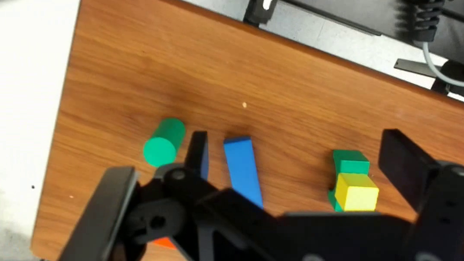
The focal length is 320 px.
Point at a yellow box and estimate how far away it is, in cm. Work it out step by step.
Location: (356, 193)
Edge pixels: (334, 192), (378, 192)
Apparent size = 378 − 334 = 44 px
Physical size ≈ 4.3 cm
Depth = focal length × physical size / apparent size = 320 × 4.3 / 44 = 31.3 cm
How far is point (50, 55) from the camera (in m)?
1.088
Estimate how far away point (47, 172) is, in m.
0.367
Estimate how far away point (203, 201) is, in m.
0.092
